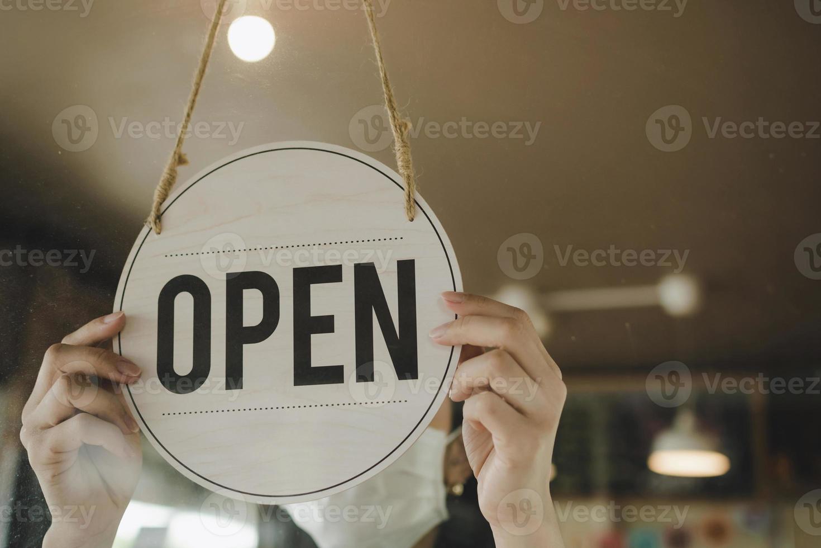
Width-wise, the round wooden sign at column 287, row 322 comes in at 7.9 inches.
